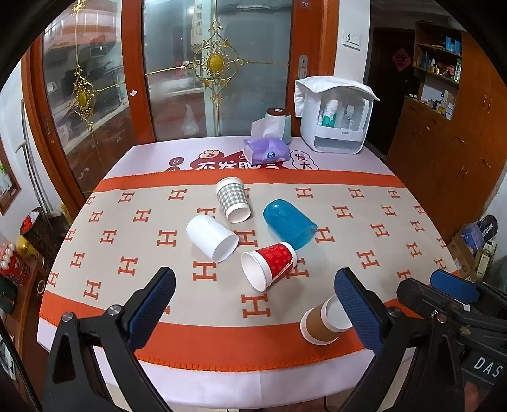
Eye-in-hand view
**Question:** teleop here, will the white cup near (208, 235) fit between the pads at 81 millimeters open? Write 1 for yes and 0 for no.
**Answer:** 1

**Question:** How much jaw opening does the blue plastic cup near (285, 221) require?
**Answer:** 65 millimeters

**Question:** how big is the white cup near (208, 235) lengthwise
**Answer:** 102 millimeters

